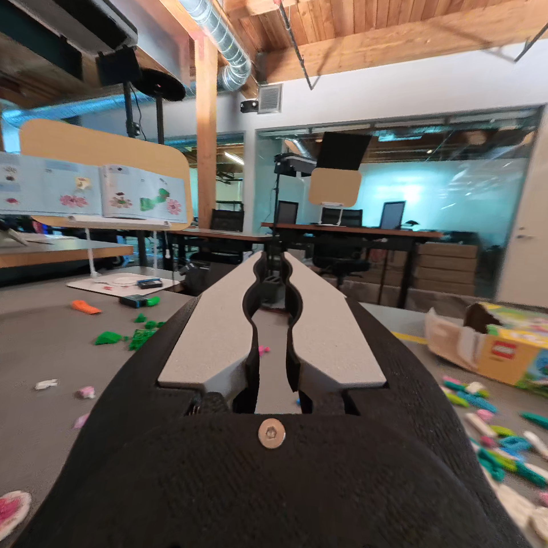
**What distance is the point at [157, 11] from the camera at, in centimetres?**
227.5

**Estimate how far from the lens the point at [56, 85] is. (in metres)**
4.421

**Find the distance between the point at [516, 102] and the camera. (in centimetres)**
275.2

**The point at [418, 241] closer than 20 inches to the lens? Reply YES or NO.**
NO

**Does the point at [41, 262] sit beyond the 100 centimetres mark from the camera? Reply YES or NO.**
NO

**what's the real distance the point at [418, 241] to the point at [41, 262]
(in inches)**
73.5

